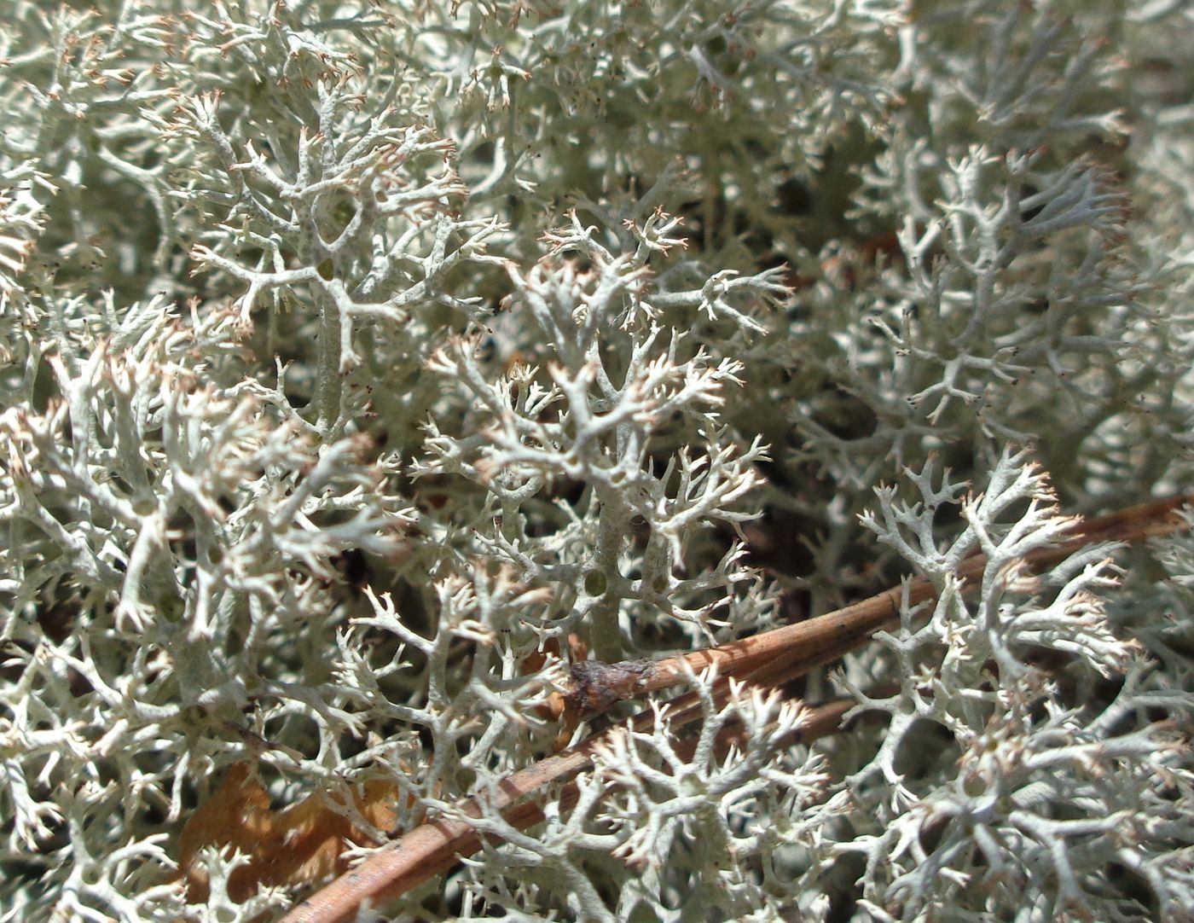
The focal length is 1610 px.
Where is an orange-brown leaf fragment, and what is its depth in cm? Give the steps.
Pixel: (276, 833)
Edges: (178, 849), (396, 813)
Apparent size = sqrt((396 - 178)**2 + (849 - 813)**2) = 221 px
Actual size ~ 1.3 cm
Distance = focal length * actual size / apparent size = 1610 * 1.3 / 221 = 9.5 cm
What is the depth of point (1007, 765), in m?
0.09
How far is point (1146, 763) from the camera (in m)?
0.09
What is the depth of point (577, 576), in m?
0.10
